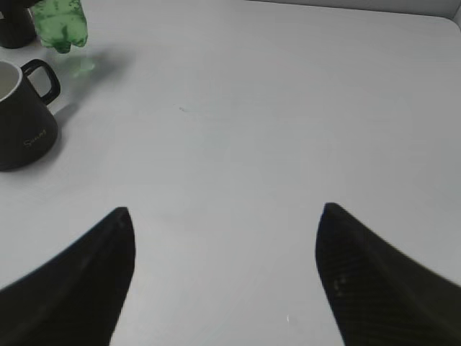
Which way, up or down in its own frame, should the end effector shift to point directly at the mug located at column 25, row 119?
down
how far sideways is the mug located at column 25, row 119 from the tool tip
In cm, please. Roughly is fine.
left by 20 cm
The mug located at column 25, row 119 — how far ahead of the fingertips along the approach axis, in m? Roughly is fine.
0.26 m
